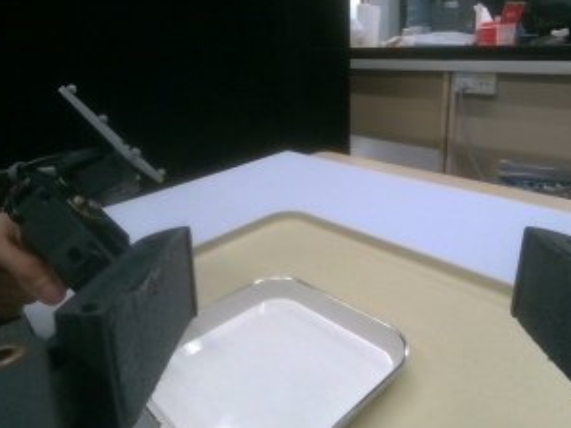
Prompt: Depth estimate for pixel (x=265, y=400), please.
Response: Roughly 0.273 m.

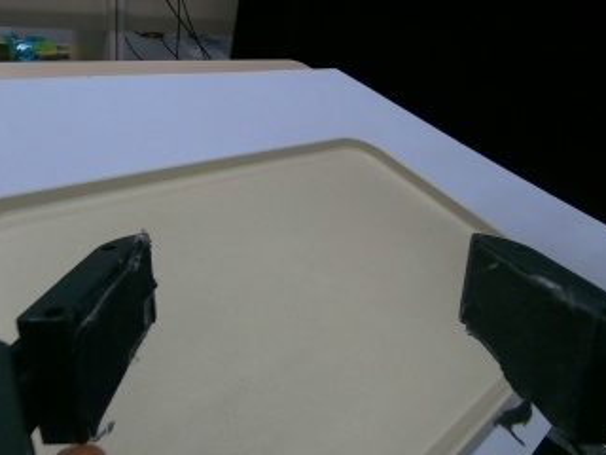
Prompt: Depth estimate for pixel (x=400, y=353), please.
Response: Roughly 0.255 m.

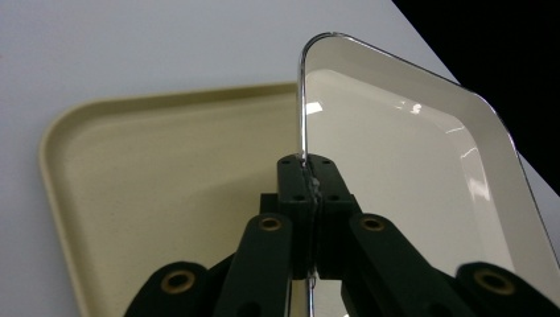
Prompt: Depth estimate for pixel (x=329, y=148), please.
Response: Roughly 0.133 m.

